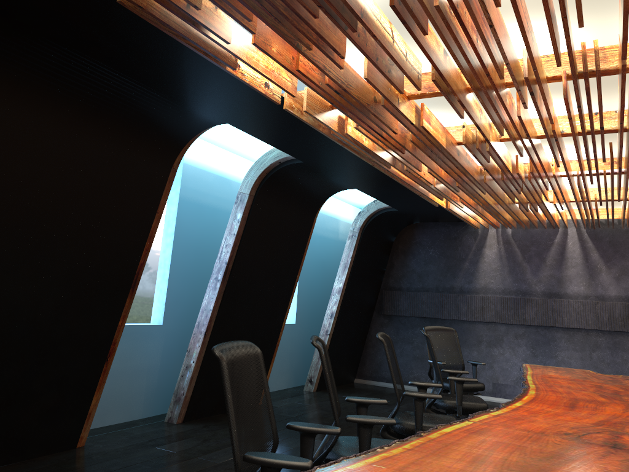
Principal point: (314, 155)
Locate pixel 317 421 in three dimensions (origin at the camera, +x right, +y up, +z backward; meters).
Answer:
(0.03, -3.34, -6.76)

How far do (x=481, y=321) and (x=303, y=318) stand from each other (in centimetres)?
316

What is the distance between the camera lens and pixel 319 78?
3.78 metres

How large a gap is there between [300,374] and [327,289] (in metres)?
1.73

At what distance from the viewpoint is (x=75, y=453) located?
483 cm

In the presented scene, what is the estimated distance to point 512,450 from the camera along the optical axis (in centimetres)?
259

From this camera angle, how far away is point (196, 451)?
5.14m

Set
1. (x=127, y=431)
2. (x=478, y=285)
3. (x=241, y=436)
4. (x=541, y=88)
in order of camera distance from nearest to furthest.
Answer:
(x=241, y=436) < (x=541, y=88) < (x=127, y=431) < (x=478, y=285)

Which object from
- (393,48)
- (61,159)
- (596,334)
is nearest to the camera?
(393,48)

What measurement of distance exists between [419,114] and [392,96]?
26.3 inches

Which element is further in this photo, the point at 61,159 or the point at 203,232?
the point at 203,232

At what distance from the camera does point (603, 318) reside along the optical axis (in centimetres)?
867

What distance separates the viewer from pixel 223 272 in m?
6.39

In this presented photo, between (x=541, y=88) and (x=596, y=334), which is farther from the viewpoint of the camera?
(x=596, y=334)

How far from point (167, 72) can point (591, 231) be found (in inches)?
311

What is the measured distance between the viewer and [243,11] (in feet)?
9.46

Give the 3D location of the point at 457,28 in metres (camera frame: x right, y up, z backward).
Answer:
(0.81, 0.71, -3.03)

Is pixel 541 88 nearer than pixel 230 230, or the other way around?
pixel 541 88

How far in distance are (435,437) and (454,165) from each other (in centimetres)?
328

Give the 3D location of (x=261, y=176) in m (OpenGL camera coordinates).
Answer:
(-0.64, -0.26, -6.56)

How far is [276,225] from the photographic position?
707 centimetres

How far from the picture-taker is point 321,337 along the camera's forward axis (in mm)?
9116

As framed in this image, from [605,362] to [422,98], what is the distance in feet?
22.1
